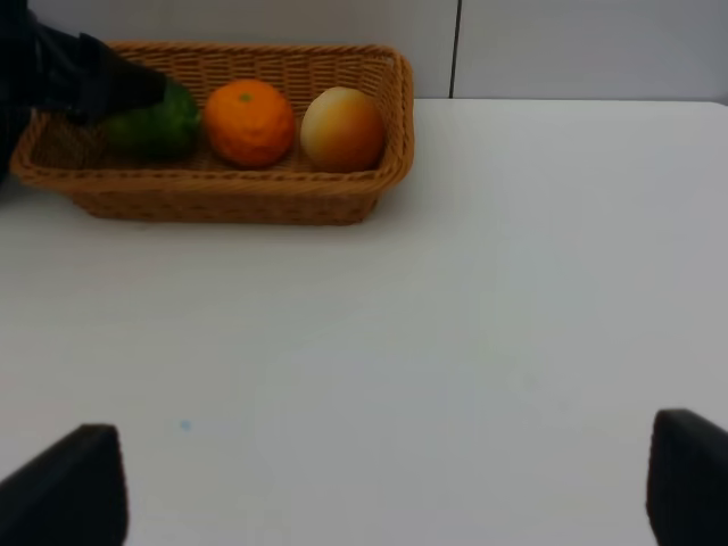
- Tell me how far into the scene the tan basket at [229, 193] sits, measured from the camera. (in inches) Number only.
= 19.7
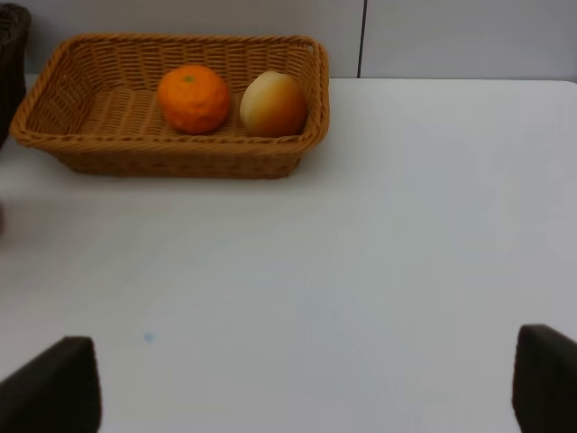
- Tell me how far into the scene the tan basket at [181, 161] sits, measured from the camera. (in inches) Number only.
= 20.8
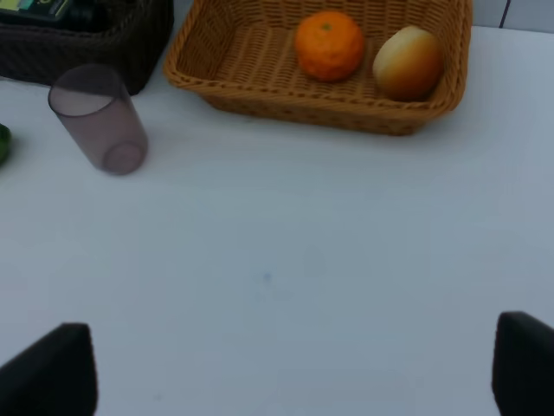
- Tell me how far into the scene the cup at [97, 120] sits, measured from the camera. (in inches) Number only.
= 18.6
